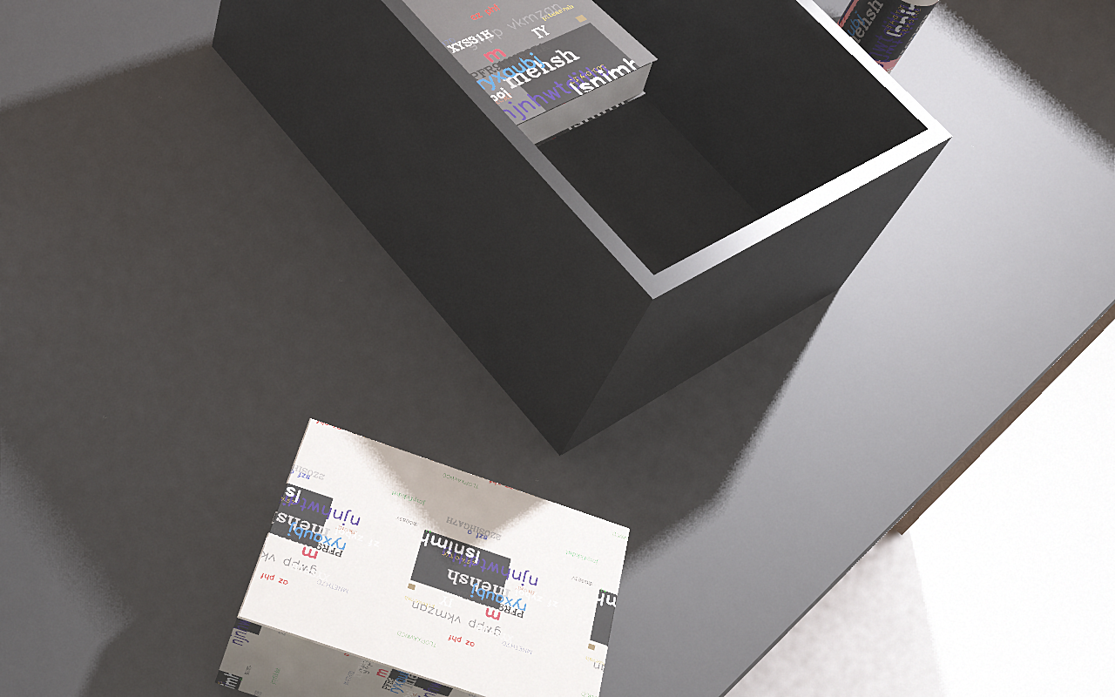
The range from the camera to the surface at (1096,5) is 153.4 centimetres.
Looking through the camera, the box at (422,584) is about 82.9 centimetres away.
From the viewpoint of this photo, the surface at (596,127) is 119.8 centimetres away.
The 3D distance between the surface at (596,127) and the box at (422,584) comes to 48.4 centimetres.
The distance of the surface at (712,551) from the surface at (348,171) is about 35.4 centimetres.
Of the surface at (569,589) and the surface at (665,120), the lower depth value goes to the surface at (569,589).
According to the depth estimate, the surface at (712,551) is 100.2 centimetres from the camera.
